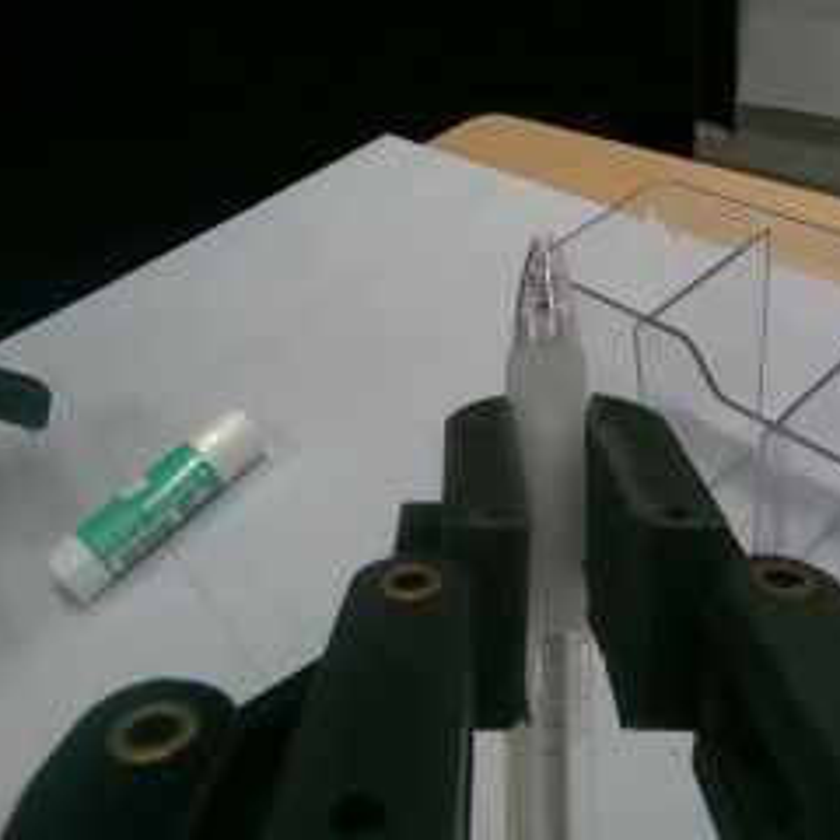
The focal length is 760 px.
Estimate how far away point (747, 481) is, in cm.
20.7
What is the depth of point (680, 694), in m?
0.076
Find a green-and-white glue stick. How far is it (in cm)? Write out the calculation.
Location: (141, 516)
Edges: (64, 579), (254, 424)
Span in pixels = √((254 - 64)² + (579 - 424)²) = 245 px
Real span ≈ 9.5 cm
Depth = focal length · real span / span in pixels = 760 · 9.5 / 245 = 29.5 cm
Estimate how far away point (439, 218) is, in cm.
47.5
